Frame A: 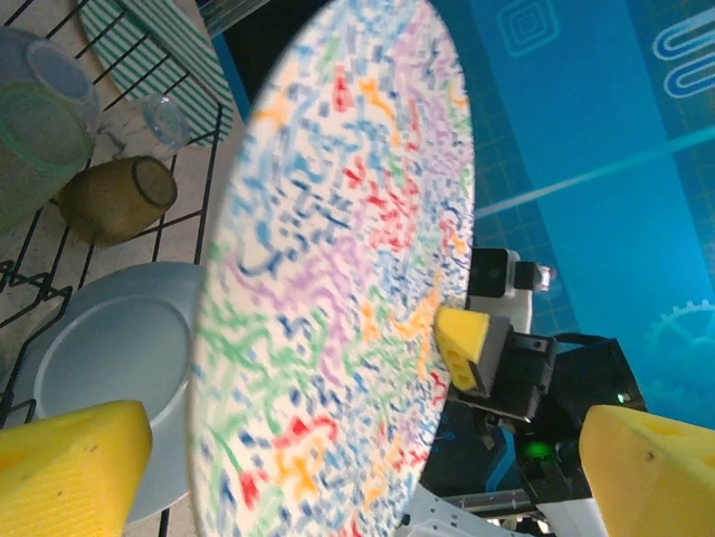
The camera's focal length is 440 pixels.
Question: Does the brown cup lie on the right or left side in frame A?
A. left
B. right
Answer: A. left

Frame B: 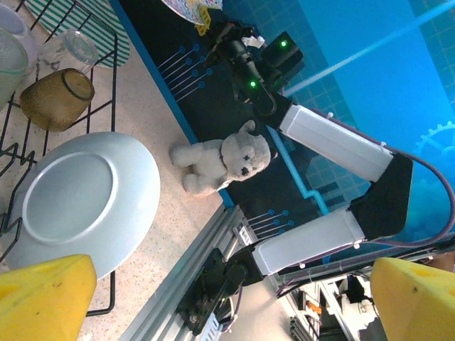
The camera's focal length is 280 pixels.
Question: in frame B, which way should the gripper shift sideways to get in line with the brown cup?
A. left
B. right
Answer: A. left

